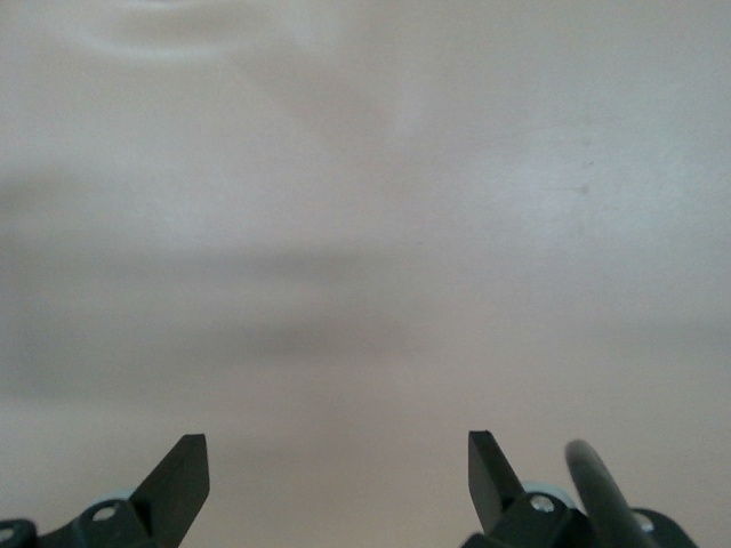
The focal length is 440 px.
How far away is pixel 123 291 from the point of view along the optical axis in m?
0.52

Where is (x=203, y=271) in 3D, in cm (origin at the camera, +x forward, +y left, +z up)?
(50.7, 18.9, 0.5)

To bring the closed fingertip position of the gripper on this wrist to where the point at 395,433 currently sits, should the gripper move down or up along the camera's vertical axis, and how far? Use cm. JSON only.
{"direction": "down", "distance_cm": 11.9}

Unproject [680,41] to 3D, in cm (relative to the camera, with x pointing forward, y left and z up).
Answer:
(41.3, -29.4, 22.1)

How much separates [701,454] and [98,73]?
77.6 cm

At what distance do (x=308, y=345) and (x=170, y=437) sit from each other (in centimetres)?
21.5

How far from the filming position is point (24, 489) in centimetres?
57.4

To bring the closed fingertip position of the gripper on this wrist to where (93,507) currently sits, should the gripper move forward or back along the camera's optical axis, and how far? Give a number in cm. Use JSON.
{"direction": "back", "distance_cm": 5.9}

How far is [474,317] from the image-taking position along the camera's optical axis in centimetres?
47.3

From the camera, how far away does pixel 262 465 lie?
528mm

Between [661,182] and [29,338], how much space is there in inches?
29.40

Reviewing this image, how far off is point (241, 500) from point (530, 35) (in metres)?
0.61

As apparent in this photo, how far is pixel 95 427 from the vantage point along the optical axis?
0.55 m

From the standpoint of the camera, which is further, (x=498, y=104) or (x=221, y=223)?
(x=221, y=223)

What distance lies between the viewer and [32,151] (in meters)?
0.52

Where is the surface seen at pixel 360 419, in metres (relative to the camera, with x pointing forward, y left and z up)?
(0.504, 0.009, -0.164)

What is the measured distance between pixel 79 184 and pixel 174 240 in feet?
0.44

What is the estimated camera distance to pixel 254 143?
0.48 m

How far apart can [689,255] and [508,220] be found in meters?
0.18

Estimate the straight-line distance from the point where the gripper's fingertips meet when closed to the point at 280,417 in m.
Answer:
0.38

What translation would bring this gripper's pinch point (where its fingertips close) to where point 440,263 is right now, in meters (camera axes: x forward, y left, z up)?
(0.306, -0.087, 0.073)

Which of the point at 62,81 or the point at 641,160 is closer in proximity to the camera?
the point at 641,160

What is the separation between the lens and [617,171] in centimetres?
43.5

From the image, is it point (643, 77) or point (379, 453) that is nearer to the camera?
point (643, 77)

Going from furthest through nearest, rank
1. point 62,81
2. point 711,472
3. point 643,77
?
1. point 62,81
2. point 711,472
3. point 643,77

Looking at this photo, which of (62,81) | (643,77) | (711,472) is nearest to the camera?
(643,77)

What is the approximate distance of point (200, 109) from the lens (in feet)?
1.59
